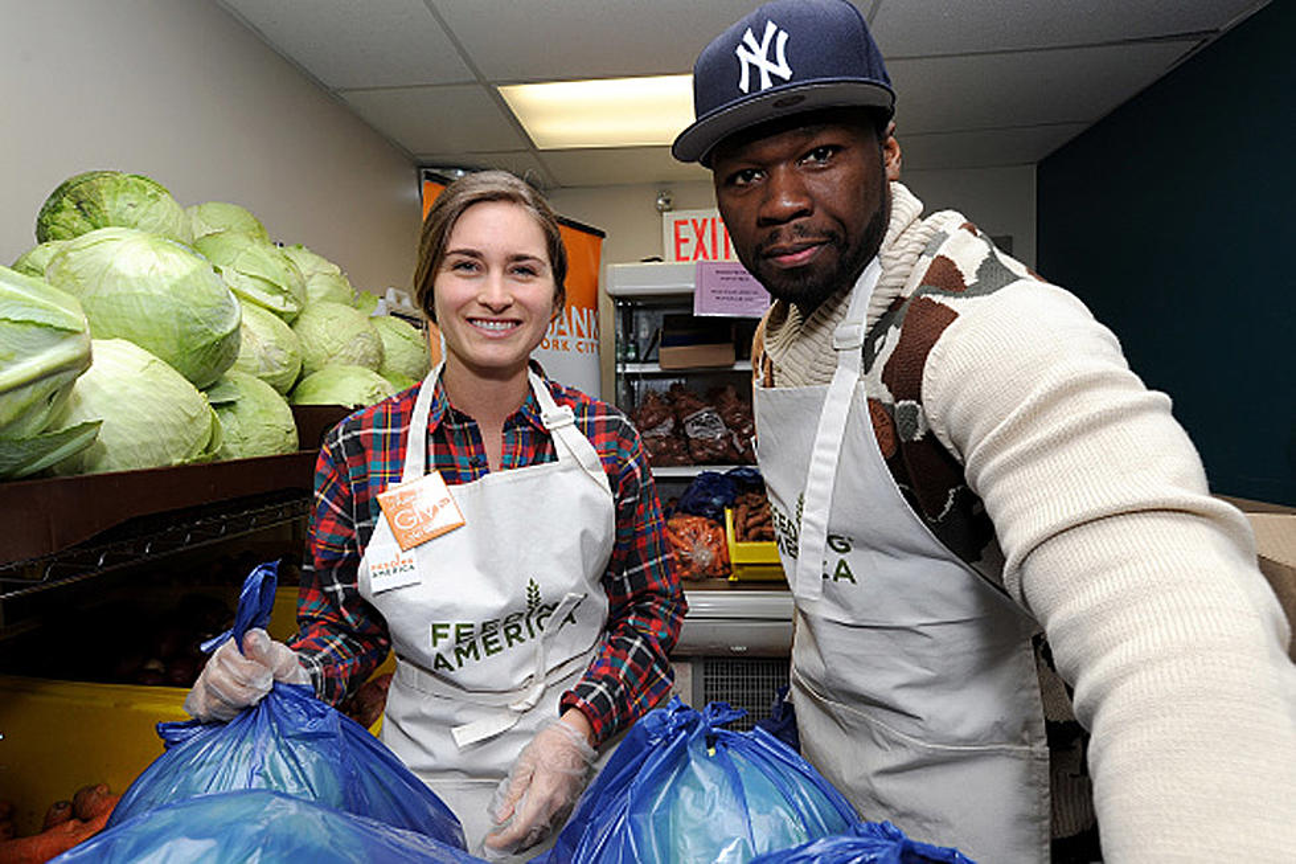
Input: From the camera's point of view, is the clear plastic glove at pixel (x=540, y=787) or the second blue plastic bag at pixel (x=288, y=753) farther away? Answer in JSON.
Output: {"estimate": "clear plastic glove"}
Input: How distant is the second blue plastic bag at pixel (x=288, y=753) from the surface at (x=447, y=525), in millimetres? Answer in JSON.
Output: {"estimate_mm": 375}
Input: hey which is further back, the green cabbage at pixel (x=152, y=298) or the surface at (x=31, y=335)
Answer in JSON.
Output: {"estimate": "green cabbage at pixel (x=152, y=298)"}
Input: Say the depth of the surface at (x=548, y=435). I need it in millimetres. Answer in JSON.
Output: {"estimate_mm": 1194}
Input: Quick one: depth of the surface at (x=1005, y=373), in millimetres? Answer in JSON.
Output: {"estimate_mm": 691}
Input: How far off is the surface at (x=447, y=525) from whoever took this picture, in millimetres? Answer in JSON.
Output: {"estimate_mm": 1076}
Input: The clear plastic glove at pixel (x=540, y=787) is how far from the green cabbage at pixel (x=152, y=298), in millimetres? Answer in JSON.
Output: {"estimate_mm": 721}
